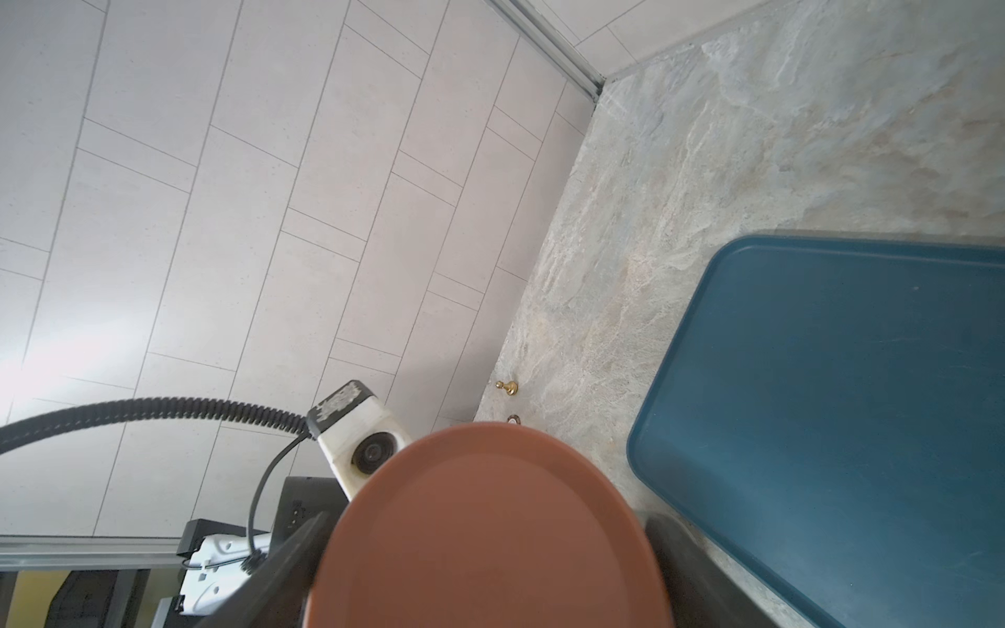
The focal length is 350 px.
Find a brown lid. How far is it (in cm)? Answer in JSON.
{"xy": [490, 530], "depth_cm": 8.4}
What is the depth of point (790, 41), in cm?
39.1
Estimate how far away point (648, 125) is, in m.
0.54
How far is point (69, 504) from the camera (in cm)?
55.5
